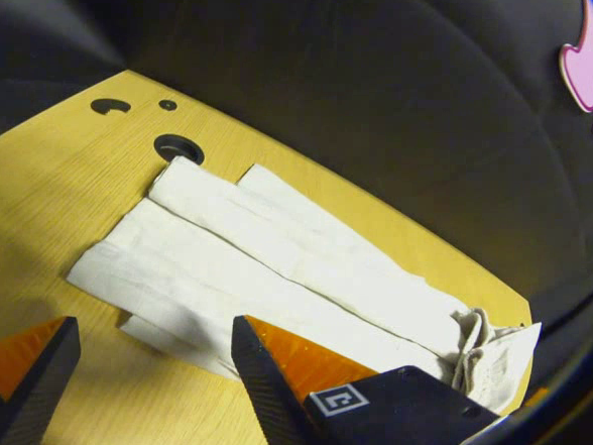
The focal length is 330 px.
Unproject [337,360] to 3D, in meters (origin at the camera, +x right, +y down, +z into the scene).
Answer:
(0.021, 0.060, 0.117)

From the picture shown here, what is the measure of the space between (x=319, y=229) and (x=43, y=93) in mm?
428

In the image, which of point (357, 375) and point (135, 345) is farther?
point (135, 345)

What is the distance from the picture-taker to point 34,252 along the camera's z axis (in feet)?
0.502

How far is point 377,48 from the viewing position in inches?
11.34

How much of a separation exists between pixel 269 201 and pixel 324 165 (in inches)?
6.56

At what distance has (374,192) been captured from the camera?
1.581 feet

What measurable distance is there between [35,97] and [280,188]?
378mm

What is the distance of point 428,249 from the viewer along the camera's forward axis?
47.2 centimetres

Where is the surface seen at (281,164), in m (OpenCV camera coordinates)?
(-0.017, -0.080, 0.396)

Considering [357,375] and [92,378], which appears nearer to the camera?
[357,375]

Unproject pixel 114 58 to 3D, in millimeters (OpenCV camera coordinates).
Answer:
(-231, -258, 334)

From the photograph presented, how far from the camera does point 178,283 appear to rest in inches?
7.95

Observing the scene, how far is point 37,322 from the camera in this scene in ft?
0.436

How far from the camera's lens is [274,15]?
26.9 centimetres

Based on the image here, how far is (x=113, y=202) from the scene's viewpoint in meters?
0.217

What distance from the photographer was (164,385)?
0.161m

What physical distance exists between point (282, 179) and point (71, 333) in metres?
0.297

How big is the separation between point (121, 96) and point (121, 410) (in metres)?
0.371

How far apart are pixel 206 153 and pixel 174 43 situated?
163 mm

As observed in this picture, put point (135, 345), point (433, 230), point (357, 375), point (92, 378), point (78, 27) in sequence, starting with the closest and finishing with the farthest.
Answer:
point (357, 375)
point (92, 378)
point (135, 345)
point (78, 27)
point (433, 230)

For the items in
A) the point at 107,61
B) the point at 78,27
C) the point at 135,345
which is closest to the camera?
the point at 135,345

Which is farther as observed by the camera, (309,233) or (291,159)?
(291,159)
